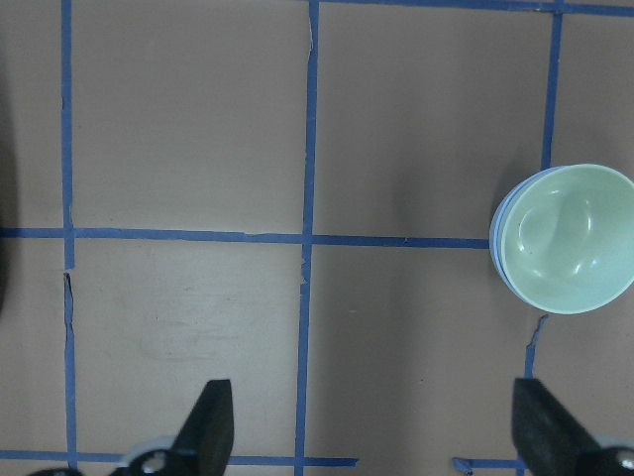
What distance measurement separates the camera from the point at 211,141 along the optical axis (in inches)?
18.19

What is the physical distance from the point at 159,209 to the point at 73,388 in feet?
0.694

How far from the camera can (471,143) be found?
0.467 m

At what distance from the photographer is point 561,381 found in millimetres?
492

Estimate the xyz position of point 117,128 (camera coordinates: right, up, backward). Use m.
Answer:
(-0.202, 0.111, -0.459)

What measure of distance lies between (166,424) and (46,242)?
0.228 metres

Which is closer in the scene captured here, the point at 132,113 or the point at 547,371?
the point at 132,113

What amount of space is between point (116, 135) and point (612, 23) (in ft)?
1.670

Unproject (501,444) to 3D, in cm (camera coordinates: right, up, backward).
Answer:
(19.8, -22.2, -49.7)

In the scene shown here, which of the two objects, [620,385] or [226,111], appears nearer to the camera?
[226,111]

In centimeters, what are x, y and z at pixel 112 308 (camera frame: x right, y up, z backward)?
(-21.5, -7.1, -47.6)

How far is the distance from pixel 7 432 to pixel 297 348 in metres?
0.324

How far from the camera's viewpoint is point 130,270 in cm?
47.3

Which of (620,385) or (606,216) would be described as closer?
(606,216)

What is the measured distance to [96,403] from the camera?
48.6cm

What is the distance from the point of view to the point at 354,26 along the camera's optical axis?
0.453m

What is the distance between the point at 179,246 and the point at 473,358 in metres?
0.329

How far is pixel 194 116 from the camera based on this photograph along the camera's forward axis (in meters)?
0.459

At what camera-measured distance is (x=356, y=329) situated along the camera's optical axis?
0.483m

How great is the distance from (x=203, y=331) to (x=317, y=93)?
27.0 centimetres

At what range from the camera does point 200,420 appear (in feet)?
0.396
